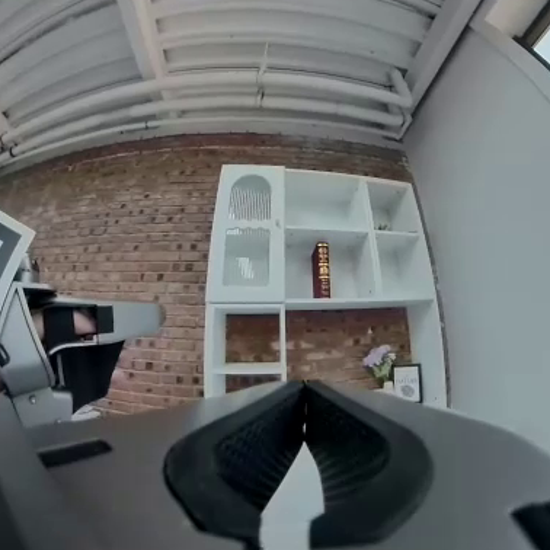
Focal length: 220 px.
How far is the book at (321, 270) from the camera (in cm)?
100.4
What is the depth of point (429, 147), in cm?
126.5
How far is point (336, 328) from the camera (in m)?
1.132
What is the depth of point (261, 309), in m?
0.861
